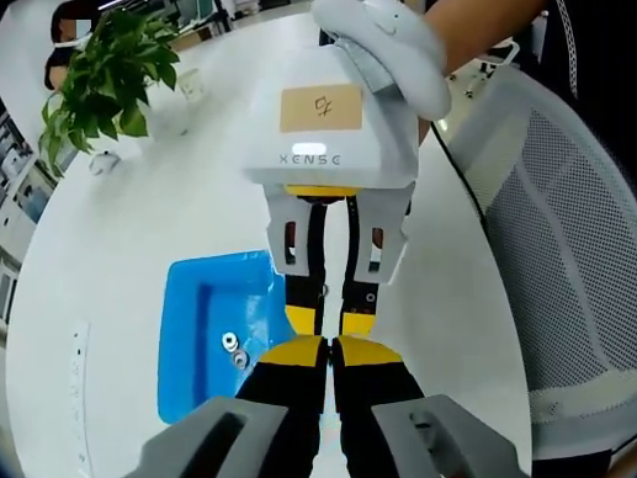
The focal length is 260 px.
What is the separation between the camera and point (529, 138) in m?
0.220

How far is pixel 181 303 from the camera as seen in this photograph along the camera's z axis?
9.55 inches

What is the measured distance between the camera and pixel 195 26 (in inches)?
39.78

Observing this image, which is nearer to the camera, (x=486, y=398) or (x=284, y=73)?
(x=284, y=73)

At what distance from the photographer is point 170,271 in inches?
9.40

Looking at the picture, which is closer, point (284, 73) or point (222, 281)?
point (284, 73)

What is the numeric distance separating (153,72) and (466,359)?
0.634 m

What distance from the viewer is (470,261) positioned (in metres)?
0.246

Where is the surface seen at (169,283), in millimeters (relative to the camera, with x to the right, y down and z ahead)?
(-152, 48, 232)

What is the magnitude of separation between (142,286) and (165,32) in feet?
1.612

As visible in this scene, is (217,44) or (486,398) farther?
(217,44)

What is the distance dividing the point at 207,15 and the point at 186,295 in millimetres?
1650

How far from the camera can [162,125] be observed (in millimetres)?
544

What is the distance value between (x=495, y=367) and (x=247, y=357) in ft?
0.794

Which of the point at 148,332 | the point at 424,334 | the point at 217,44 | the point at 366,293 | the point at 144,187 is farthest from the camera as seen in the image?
the point at 217,44

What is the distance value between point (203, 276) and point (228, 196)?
0.443 ft

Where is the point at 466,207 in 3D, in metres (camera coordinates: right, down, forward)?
(0.180, -0.036, 0.280)

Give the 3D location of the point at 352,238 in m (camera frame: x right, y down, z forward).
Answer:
(0.021, 0.000, 0.156)

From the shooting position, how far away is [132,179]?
44.2cm

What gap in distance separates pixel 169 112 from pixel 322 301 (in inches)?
27.62

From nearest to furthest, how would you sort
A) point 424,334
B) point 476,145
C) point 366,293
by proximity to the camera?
point 366,293, point 424,334, point 476,145

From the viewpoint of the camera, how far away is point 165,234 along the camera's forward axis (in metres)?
0.339

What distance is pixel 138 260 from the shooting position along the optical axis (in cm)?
32.4
